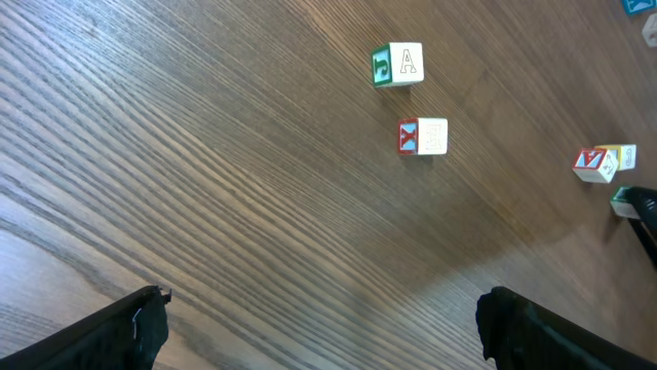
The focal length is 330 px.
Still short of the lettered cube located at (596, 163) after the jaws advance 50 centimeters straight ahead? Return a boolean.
False

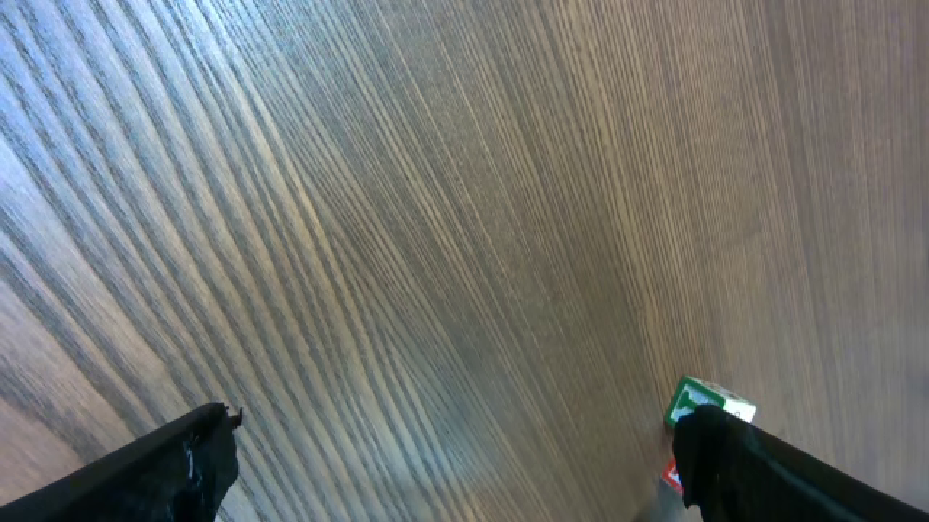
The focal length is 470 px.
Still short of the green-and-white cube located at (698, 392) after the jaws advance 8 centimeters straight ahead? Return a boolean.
True

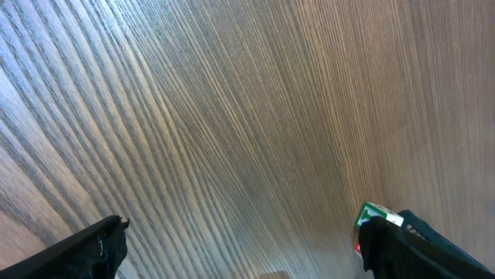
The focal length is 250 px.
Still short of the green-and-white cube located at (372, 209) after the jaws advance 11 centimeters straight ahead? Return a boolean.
True

